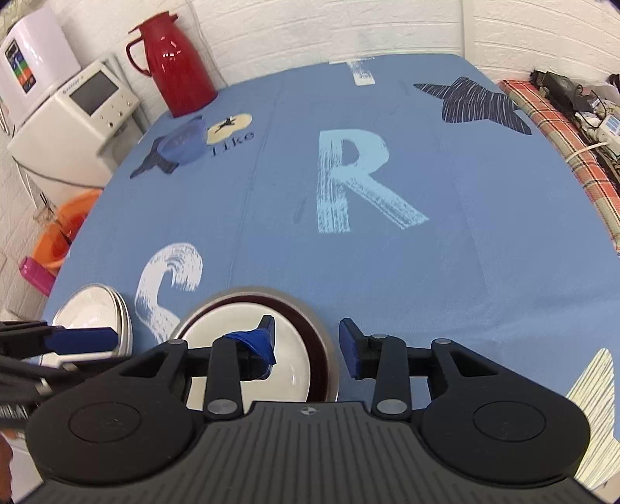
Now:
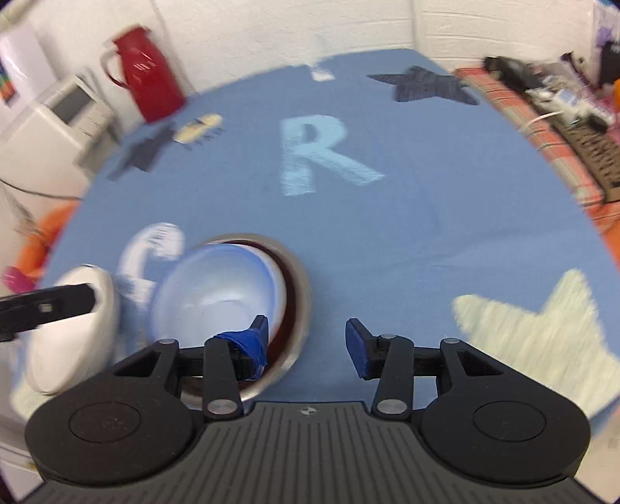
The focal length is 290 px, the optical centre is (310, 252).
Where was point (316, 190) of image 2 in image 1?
[353, 228]
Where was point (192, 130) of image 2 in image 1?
[220, 131]
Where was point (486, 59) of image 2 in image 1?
[535, 73]
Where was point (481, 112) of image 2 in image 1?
[532, 142]
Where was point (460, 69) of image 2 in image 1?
[507, 81]
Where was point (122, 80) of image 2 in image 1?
[148, 68]
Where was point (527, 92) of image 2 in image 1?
[576, 116]
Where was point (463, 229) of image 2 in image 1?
[506, 296]
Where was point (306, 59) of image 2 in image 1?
[347, 58]
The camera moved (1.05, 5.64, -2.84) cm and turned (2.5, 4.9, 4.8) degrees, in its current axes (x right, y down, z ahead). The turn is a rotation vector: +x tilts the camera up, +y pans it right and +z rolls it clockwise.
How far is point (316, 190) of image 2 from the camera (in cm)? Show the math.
Same point in image 1: (353, 228)
Lens distortion: small
Without the rotation = (353, 228) rotated by (-2.5, -4.9, -4.8) degrees = (326, 238)
Parallax in y = 238 - 190 = 48 px
Pixels from centre = 238 - 252 = -14 px
Depth = (focal length * move down - pixels from centre * move ahead) / parallax = (290 * 5.64 - (-14) * (-2.84)) / 48 = (1635.6 - 39.76) / 48 = 1595.84 / 48 = 33.2 cm
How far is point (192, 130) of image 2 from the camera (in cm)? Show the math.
Same point in image 1: (220, 131)
Lens distortion: too large to triangulate
Depth by eye ~ 53.8 cm
